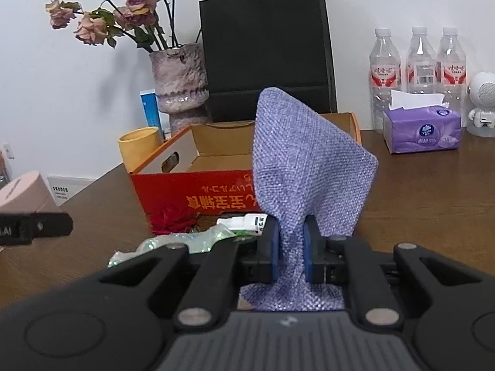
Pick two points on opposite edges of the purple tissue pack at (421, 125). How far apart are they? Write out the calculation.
Physical size ≈ 7.9 cm
Edge pixels: (421, 107), (423, 151)
Apparent size = √((423 − 421)² + (151 − 107)²) = 44 px
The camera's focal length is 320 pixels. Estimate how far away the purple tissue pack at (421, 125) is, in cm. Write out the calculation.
Distance from the camera = focal length × physical size ÷ apparent size = 320 × 7.9 ÷ 44 = 57.5 cm
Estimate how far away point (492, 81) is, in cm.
55.0
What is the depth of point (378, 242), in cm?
33.8
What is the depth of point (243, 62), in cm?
61.1
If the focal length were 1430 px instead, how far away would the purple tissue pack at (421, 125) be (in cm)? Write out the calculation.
Distance from the camera = focal length × physical size ÷ apparent size = 1430 × 7.9 ÷ 44 = 256.8 cm
